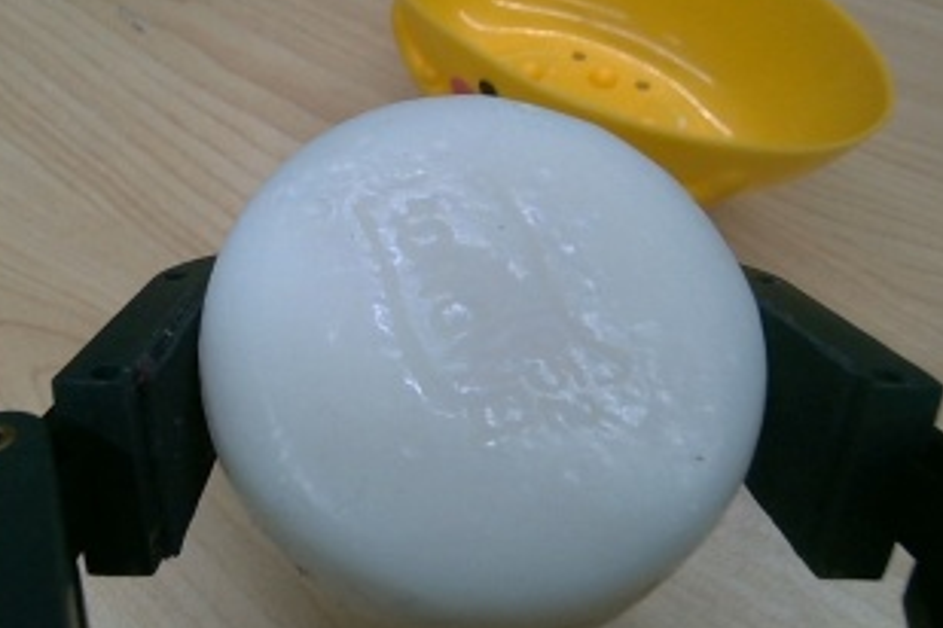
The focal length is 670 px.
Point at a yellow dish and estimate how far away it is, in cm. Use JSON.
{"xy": [602, 13], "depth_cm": 19.8}
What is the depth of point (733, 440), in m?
0.06
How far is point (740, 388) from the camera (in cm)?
6.2
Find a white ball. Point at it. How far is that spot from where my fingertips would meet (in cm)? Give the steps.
Where the fingertips would meet: at (457, 312), depth ≈ 11.2 cm
White ball: at (483, 352), depth ≈ 6.0 cm
Ahead = object depth - fingertip depth = 6.0 - 11.2 = -5.2 cm
Right of the fingertips ≈ -0.2 cm
Down from the fingertips ≈ 0.1 cm
Distance = √(ahead² + right² + down²) = √((-5.2)² + (-0.2)² + 0.1²) = 5.2 cm
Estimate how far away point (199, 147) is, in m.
0.21
